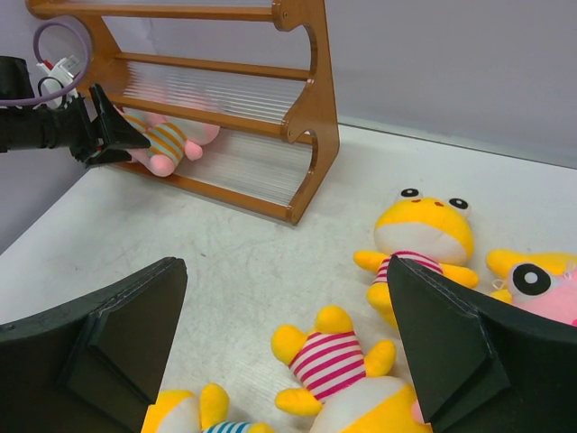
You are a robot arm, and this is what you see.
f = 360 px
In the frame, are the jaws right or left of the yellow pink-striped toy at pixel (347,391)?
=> left
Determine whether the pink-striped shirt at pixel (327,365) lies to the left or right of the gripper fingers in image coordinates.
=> right
